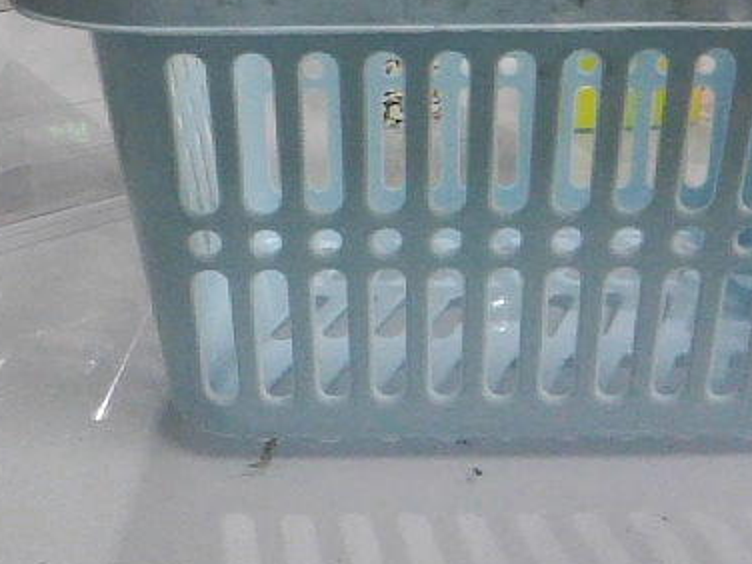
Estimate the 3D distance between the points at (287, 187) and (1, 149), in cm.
39.7
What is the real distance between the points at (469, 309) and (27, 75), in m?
0.559
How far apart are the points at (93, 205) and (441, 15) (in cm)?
34.5
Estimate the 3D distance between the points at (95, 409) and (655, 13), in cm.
26.0
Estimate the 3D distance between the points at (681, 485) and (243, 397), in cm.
15.4
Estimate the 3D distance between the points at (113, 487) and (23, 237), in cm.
21.5
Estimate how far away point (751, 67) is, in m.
0.284
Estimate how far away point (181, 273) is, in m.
0.317
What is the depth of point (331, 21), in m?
0.257
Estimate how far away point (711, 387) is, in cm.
34.0
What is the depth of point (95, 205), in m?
0.543
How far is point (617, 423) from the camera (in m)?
0.343
